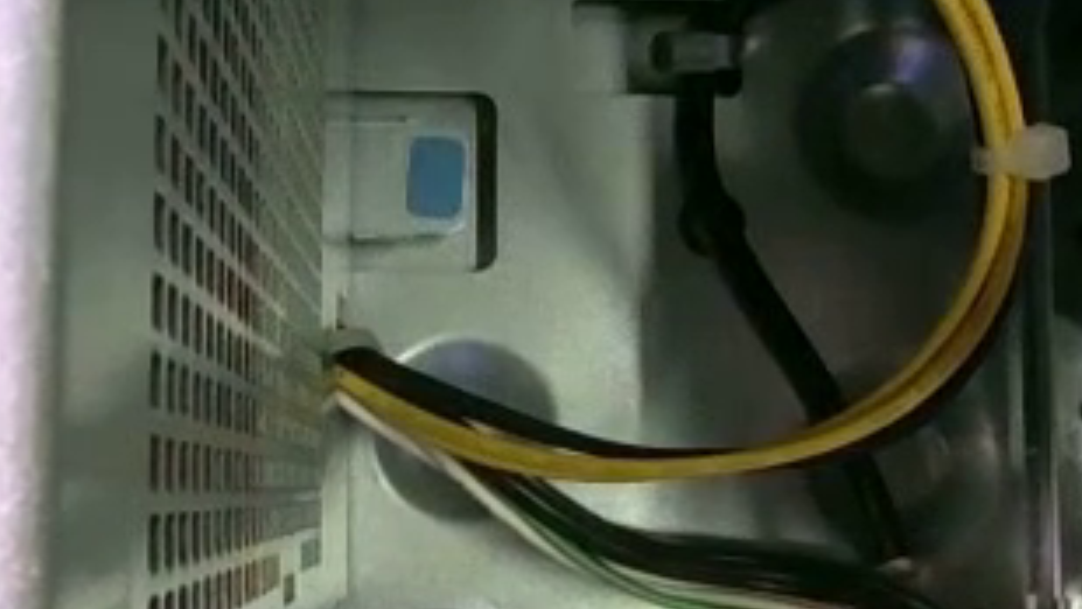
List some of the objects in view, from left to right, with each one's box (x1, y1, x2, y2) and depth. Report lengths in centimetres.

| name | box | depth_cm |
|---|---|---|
| black cable | [336, 346, 711, 458] | 17.7 |
| black cable | [672, 88, 907, 564] | 20.8 |
| white cable connector | [973, 122, 1071, 182] | 13.4 |

